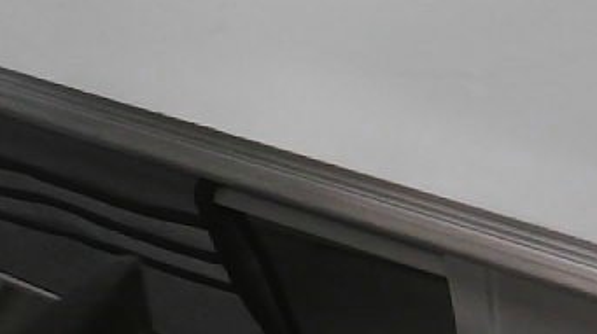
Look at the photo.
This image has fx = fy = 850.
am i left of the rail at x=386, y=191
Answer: no
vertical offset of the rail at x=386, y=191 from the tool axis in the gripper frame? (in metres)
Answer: Down by 0.078 m.
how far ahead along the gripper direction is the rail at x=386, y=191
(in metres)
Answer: Approx. 0.181 m.
